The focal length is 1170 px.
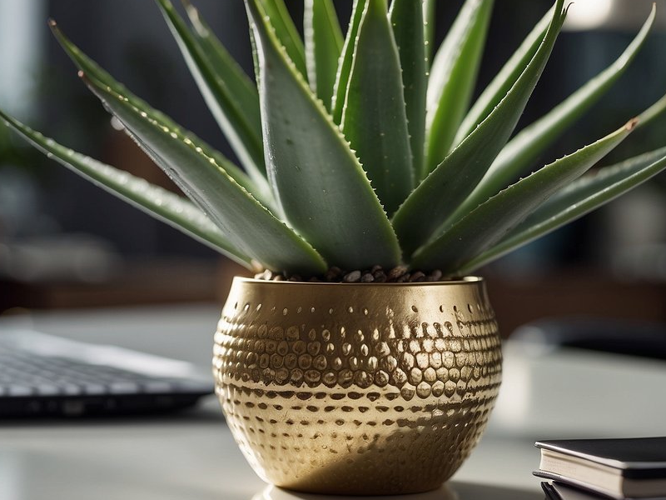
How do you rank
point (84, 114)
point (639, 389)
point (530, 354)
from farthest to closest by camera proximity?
point (84, 114)
point (530, 354)
point (639, 389)

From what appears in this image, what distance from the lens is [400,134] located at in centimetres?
57

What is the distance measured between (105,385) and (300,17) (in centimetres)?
452

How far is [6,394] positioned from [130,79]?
530 centimetres

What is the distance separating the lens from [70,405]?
0.84 meters

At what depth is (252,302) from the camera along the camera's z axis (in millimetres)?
580

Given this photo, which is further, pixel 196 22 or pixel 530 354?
pixel 530 354

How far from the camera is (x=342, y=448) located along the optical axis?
1.86 feet

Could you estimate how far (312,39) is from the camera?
626 millimetres

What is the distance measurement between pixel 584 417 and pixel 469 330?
360 mm

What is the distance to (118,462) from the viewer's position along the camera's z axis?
70 cm

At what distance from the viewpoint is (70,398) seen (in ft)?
2.73

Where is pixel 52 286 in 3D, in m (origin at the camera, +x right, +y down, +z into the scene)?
(-0.90, 0.12, 3.80)

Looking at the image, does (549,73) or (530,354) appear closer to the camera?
(530,354)

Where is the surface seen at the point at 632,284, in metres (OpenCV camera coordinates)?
(0.93, 0.11, 3.61)

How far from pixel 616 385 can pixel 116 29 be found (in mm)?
5394

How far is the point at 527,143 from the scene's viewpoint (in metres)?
0.63

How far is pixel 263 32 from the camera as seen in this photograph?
48 cm

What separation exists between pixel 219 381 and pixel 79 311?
3259 mm

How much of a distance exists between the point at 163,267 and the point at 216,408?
3592 mm

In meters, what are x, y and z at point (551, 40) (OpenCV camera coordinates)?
(0.10, -0.09, 0.52)

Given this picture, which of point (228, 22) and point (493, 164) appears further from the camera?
point (228, 22)

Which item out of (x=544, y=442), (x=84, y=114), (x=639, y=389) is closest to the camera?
(x=544, y=442)
